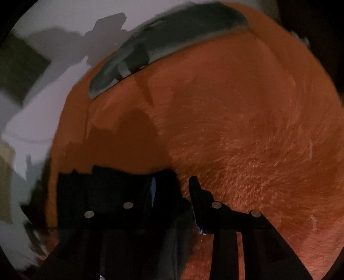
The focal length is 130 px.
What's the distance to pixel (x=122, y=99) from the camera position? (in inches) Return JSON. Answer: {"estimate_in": 10.2}
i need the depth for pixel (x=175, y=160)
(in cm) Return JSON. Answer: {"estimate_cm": 15.1}
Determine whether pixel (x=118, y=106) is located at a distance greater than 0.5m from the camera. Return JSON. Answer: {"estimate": false}
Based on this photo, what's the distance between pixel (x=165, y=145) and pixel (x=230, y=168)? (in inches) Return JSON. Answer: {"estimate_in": 3.2}
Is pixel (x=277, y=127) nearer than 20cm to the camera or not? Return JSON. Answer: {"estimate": true}
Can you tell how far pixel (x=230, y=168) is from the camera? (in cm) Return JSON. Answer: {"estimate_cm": 11.9}
